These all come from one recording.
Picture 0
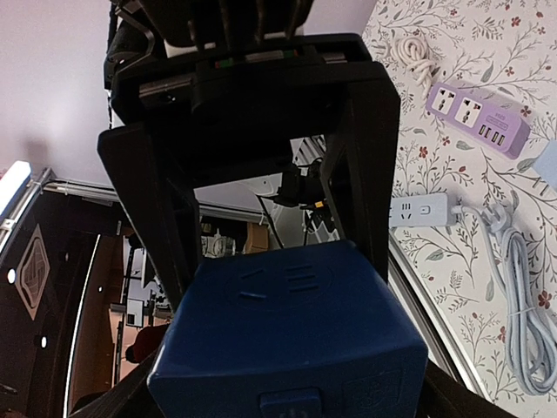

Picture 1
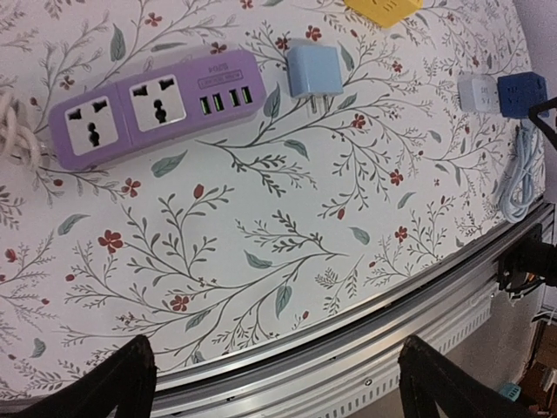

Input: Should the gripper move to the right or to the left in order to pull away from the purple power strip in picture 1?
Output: right
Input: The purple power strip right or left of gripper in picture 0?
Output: right
